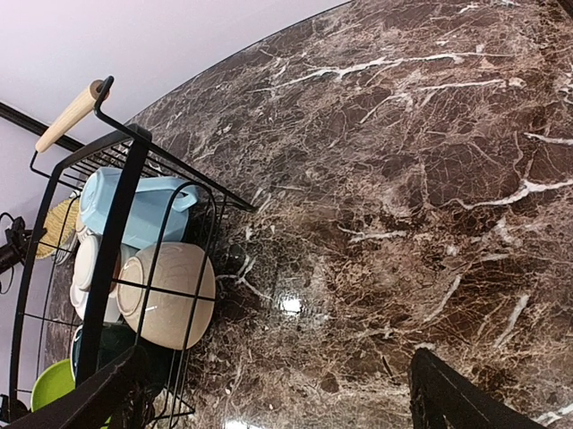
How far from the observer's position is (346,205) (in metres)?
0.264

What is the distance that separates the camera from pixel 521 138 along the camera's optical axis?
187 mm

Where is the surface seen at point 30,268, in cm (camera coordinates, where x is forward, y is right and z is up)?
(34.8, -36.7, -7.9)

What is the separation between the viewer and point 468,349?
17.0 cm

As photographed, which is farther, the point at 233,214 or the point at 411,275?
the point at 233,214

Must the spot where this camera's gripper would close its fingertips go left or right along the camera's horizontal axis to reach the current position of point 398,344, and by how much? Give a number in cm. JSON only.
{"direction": "right", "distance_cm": 8.8}

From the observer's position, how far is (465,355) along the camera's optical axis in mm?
170

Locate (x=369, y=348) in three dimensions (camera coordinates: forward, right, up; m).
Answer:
(0.211, 0.069, -0.101)

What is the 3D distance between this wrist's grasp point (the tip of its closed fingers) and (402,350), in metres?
0.144

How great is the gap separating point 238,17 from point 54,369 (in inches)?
22.31

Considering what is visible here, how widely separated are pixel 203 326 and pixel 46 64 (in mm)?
673

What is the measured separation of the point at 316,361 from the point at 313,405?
3.8 cm

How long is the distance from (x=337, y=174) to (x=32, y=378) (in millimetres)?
943

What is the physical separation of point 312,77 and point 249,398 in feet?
1.165

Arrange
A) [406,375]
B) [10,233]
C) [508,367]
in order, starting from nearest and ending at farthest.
[508,367] → [406,375] → [10,233]

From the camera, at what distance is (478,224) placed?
0.193 meters

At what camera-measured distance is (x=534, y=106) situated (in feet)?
0.606

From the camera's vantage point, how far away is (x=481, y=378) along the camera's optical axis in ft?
0.515

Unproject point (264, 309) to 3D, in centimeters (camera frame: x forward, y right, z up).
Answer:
(27.6, -1.3, -8.8)

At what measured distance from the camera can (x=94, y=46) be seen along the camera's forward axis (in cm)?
46.5

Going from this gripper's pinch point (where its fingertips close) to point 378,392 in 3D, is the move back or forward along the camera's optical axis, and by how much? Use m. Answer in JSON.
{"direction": "forward", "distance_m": 0.101}

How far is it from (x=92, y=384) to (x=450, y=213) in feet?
0.778

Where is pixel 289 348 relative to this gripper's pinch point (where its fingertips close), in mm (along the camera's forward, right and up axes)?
(155, 9, -63)

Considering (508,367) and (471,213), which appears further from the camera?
(471,213)

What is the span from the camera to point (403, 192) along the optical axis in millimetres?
237

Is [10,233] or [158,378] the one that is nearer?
[158,378]

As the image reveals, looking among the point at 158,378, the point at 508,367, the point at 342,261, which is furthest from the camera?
the point at 158,378
